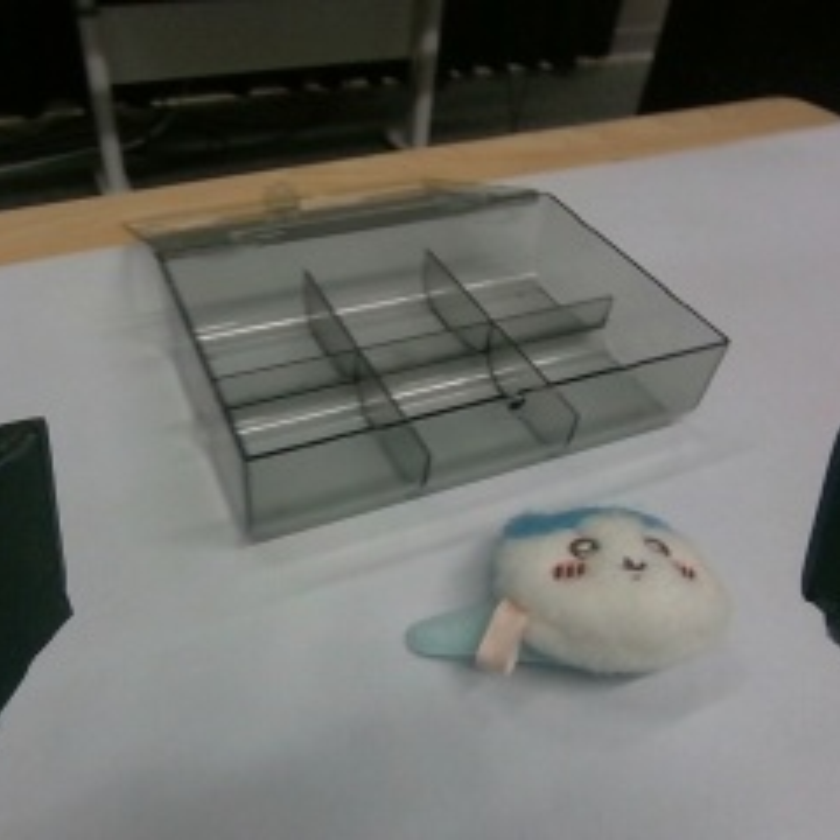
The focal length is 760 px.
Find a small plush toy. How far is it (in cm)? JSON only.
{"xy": [610, 603], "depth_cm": 20.4}
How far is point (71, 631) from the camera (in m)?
0.223
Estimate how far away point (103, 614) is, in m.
0.228
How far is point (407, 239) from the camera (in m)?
0.344
